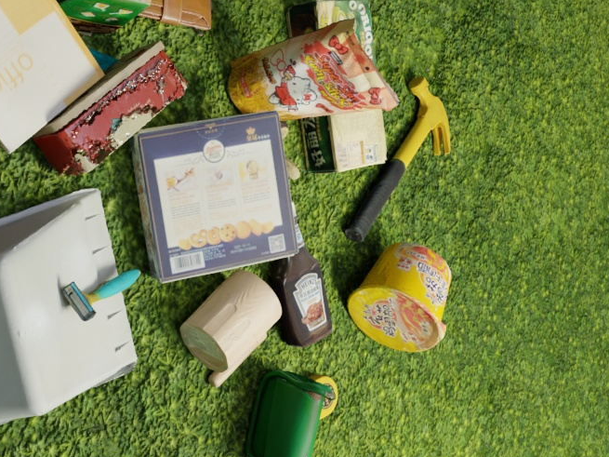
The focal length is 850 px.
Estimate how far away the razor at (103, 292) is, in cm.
94.0
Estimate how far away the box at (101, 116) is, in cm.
94.5
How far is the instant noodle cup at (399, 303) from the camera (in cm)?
125.1
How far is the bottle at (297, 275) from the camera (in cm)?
116.4
